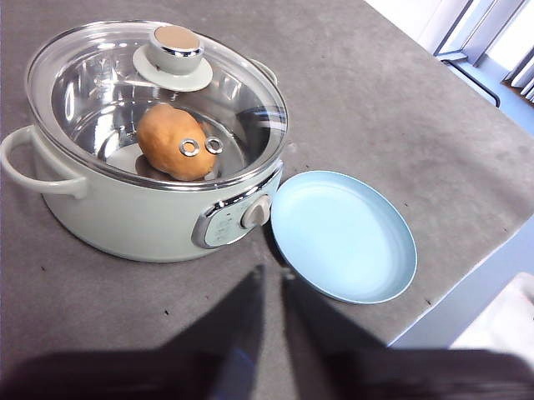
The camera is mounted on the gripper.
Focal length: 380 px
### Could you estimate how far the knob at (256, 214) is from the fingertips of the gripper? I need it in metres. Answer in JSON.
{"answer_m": 0.238}

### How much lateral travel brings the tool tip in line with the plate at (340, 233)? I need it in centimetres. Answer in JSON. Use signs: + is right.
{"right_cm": 8.8}

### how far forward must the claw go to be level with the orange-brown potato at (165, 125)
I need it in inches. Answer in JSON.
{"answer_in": 10.4}

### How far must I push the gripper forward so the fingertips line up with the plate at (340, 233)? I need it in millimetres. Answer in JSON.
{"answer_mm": 335}

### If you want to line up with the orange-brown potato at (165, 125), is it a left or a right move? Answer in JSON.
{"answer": "left"}

